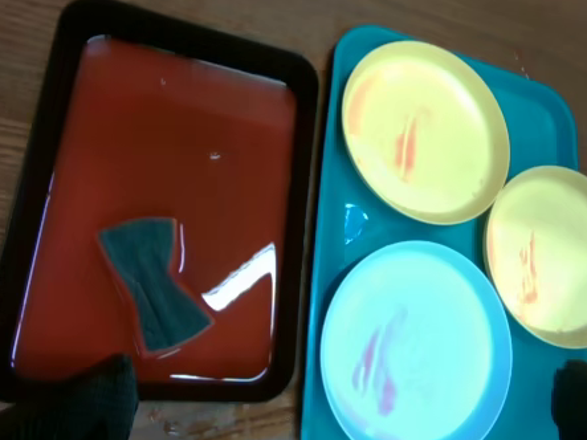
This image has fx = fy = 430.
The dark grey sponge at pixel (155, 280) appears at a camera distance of 12.0 in.
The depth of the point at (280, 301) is 13.7 in.
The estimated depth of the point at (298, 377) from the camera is 13.5 in.
